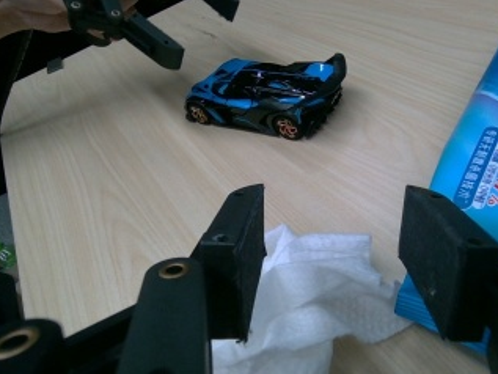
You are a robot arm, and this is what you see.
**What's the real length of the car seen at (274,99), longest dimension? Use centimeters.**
13

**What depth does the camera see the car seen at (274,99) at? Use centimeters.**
25

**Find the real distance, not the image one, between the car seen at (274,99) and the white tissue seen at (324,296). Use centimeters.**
15

